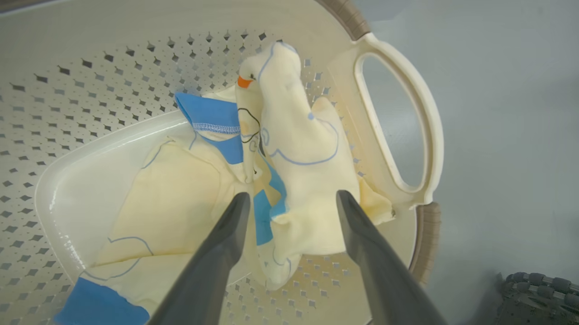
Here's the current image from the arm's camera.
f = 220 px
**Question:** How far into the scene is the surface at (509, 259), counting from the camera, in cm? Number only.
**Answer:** 38.2

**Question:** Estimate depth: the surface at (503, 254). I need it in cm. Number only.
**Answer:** 38.0

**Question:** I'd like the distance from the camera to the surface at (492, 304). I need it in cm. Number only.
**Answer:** 36.5

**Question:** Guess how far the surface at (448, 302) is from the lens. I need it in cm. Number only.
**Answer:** 34.2

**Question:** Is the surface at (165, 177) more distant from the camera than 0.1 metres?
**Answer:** Yes.

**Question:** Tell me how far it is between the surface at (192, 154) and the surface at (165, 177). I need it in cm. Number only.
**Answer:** 3.4

